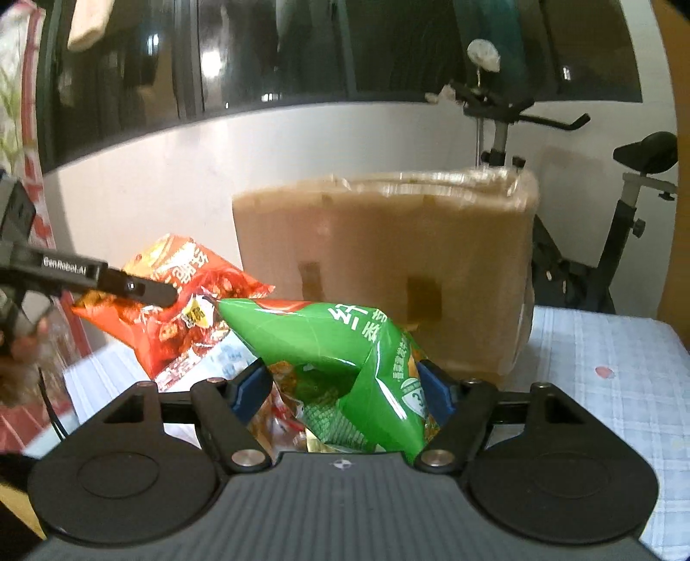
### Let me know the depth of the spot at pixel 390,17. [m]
Depth: 1.28 m.

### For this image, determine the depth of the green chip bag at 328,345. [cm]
That's 12 cm.

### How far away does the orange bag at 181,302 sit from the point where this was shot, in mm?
227 mm, roughly.

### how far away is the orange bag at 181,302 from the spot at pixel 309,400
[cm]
About 16 cm, straight-line.

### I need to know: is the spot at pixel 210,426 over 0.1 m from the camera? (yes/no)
No

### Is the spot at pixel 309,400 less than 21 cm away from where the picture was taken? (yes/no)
Yes

